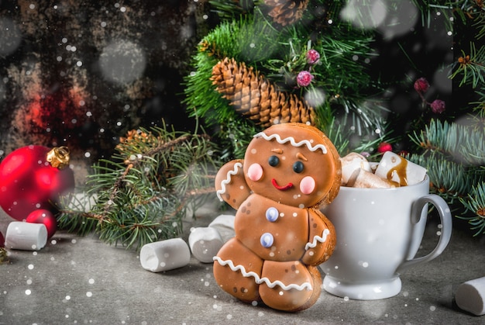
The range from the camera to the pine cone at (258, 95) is 76.3 cm.
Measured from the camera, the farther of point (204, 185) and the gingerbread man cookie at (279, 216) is point (204, 185).
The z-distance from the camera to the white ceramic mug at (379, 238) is 62.9 cm.
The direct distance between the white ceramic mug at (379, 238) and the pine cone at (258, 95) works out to 18.7 cm.
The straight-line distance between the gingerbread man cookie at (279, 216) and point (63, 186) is 24.1 cm.
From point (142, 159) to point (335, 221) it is 20.7 cm.
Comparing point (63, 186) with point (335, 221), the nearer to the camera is point (335, 221).
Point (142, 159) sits 77.8 cm from the camera.
